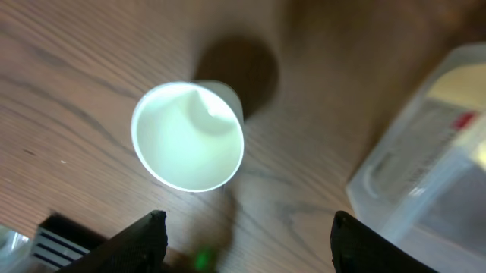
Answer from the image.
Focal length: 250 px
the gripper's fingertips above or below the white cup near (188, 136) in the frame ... Below.
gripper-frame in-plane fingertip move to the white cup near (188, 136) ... Left by 5 cm, down by 3 cm.
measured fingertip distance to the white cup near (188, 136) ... 15 cm.
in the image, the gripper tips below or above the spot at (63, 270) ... Above.
